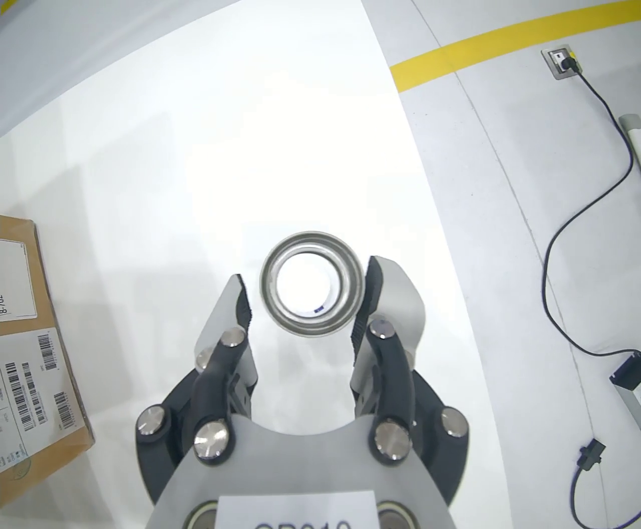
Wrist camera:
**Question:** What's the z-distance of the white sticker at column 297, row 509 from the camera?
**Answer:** 4.7cm.

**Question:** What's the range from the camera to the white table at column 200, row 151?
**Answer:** 20.7cm.

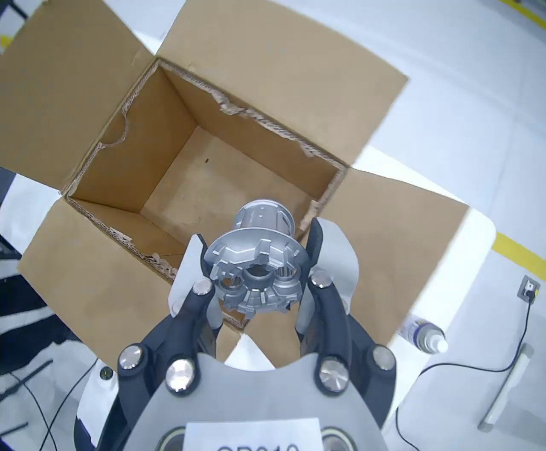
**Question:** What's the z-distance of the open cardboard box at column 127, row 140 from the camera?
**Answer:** 31.4cm.

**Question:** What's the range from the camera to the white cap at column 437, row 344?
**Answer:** 27.5cm.

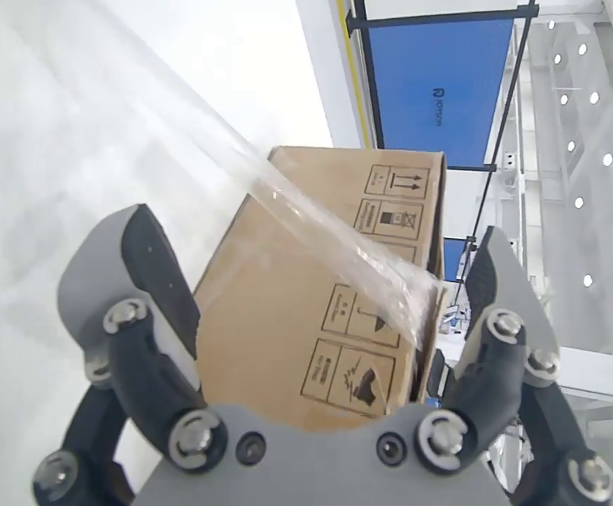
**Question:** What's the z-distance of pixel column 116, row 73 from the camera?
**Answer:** 18.0cm.

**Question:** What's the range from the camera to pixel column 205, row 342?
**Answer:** 25.1cm.

